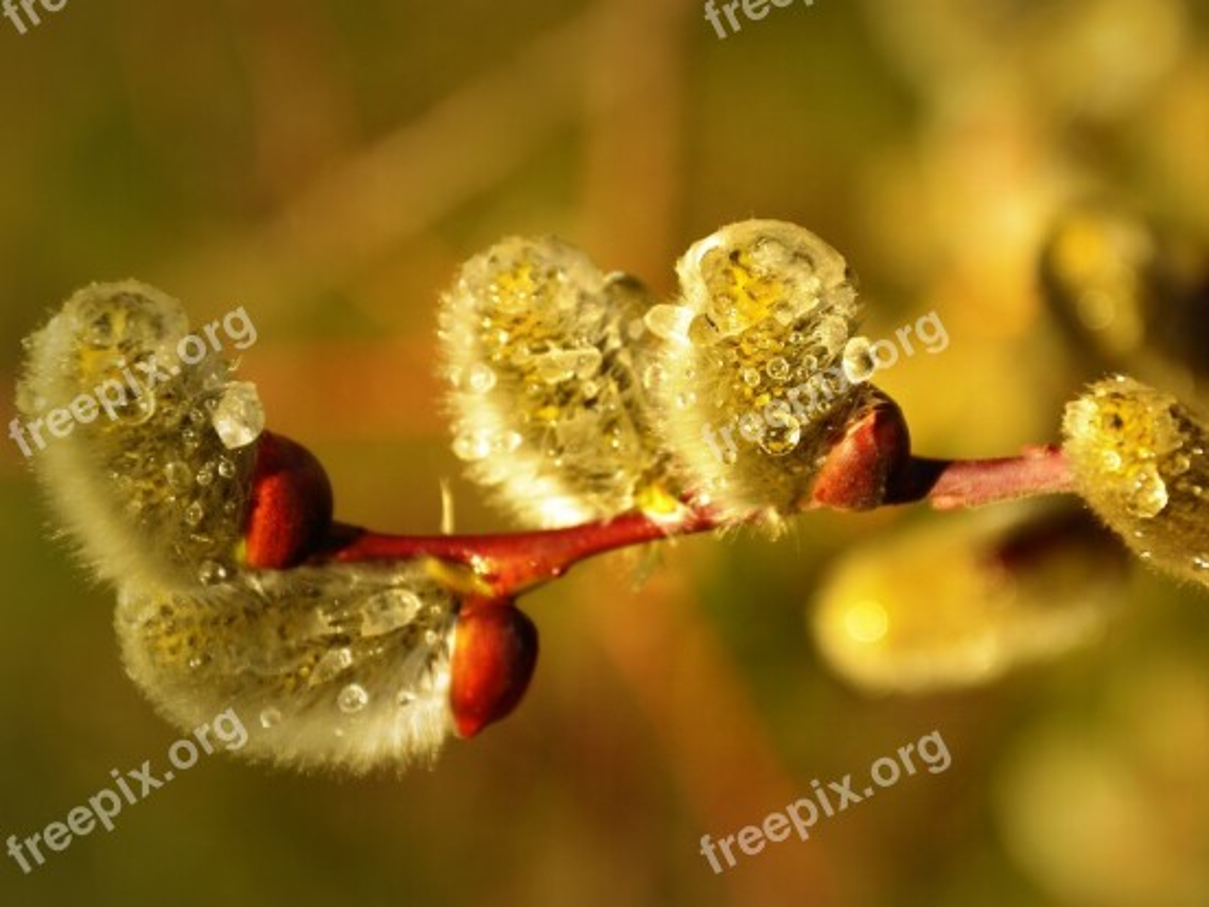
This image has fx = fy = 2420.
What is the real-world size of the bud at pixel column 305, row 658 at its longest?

1.5 cm

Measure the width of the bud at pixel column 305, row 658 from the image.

0.9 cm

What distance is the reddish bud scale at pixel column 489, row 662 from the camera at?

10.7 cm

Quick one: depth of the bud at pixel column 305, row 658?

10.6 cm

